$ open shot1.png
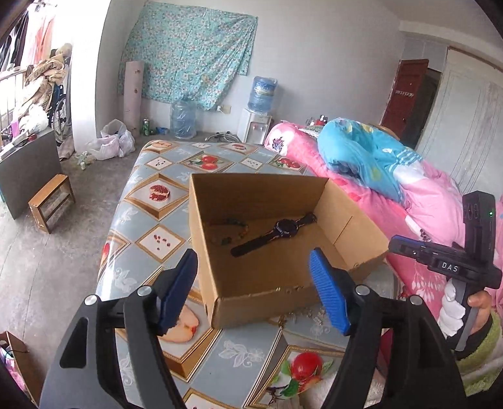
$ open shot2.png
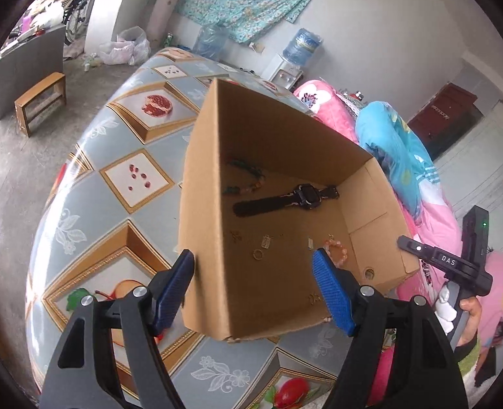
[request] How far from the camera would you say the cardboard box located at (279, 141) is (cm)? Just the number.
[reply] 25.9
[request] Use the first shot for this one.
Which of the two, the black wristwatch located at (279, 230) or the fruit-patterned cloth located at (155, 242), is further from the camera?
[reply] black wristwatch
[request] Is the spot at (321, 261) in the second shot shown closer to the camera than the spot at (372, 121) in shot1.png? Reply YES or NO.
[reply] YES
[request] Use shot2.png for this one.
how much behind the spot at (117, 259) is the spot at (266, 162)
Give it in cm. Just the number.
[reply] 14.4
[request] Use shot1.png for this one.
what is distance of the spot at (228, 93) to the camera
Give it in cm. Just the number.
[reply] 192.4
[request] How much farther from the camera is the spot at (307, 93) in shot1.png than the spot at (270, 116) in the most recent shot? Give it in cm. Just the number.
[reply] 186.7
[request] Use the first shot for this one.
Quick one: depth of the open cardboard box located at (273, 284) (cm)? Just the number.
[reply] 31.2
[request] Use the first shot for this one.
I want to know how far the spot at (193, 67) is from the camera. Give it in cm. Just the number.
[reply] 162.8
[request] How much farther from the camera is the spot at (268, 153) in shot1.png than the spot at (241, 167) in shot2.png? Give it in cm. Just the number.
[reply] 48.7
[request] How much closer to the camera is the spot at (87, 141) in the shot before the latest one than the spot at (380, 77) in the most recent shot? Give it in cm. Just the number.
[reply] 45.3
